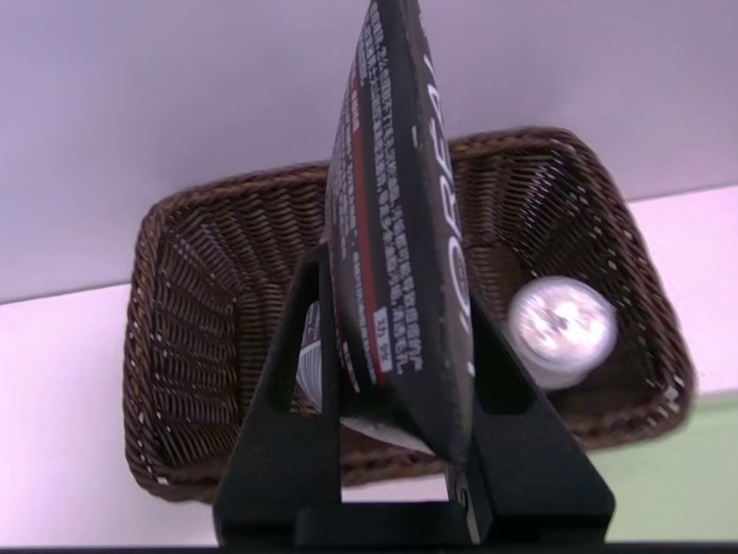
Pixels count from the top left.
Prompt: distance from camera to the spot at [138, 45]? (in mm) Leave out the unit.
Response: 247

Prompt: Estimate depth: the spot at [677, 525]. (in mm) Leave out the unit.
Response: 304

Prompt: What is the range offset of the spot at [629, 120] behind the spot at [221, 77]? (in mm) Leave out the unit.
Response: 70

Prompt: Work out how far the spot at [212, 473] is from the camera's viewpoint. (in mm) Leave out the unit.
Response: 249

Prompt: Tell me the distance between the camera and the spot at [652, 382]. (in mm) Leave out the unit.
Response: 259

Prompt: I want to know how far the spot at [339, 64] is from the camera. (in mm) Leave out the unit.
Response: 273

